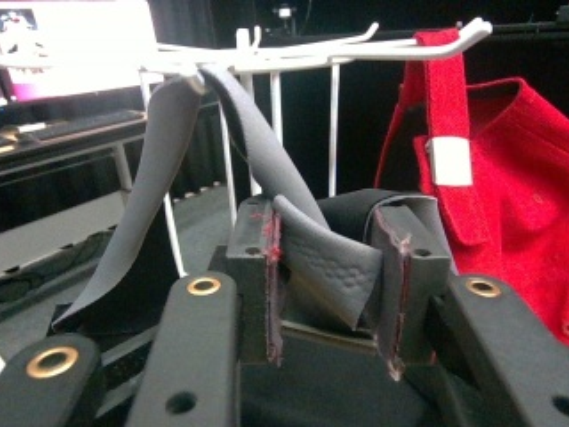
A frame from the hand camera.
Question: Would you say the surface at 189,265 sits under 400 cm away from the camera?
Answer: Yes

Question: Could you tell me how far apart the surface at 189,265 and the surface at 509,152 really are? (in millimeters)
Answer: The 3D distance between the surface at 189,265 and the surface at 509,152 comes to 1830 mm.

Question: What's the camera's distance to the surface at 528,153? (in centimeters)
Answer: The distance from the camera to the surface at 528,153 is 21.1 cm.

